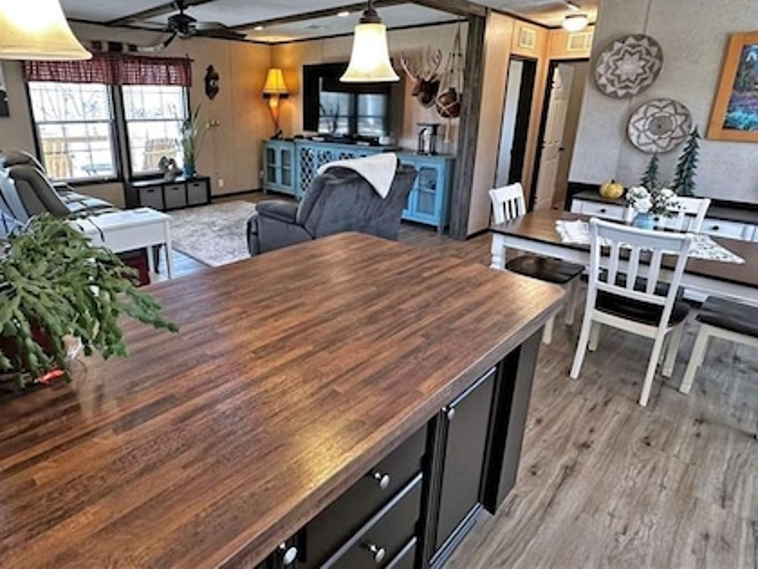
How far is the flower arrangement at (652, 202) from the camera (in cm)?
264.2
